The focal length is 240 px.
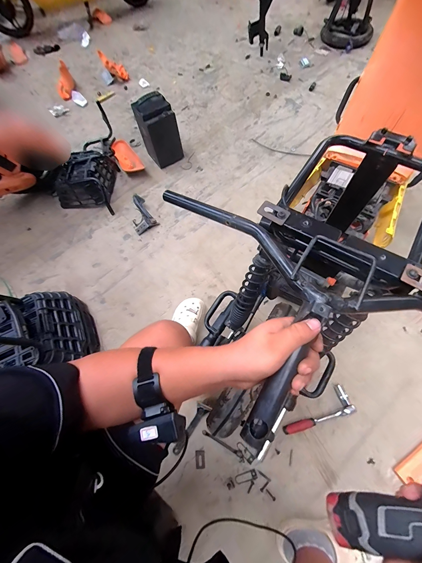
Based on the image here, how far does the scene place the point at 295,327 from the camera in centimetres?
27.1

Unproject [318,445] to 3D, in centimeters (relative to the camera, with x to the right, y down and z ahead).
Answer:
(34.2, 51.9, 75.1)

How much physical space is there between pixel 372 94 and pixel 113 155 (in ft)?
3.95

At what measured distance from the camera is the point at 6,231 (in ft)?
3.74

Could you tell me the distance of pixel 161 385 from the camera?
306 mm

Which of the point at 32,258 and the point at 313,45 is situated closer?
the point at 32,258

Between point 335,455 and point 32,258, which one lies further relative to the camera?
point 32,258

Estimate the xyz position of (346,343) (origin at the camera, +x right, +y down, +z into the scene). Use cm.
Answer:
(49.2, 22.5, 86.4)

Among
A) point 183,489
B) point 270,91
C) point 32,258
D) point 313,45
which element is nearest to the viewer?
point 183,489

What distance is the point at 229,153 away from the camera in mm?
1367

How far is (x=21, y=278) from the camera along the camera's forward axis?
3.473 ft

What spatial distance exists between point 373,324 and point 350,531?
76.2 cm

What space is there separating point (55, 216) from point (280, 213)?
1210mm

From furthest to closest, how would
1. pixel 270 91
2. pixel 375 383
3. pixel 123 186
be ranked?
pixel 270 91
pixel 123 186
pixel 375 383

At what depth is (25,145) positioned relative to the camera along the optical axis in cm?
170.8

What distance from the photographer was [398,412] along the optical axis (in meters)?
0.79

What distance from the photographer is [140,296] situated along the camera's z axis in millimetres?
990

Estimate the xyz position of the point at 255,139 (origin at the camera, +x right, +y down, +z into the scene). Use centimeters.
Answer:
(26.9, -85.5, 142.8)

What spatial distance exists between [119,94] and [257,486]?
7.624ft

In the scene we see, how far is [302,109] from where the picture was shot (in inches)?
60.45

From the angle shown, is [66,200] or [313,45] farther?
[313,45]

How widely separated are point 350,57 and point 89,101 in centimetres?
194.3

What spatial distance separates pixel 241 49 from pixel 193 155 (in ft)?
4.46
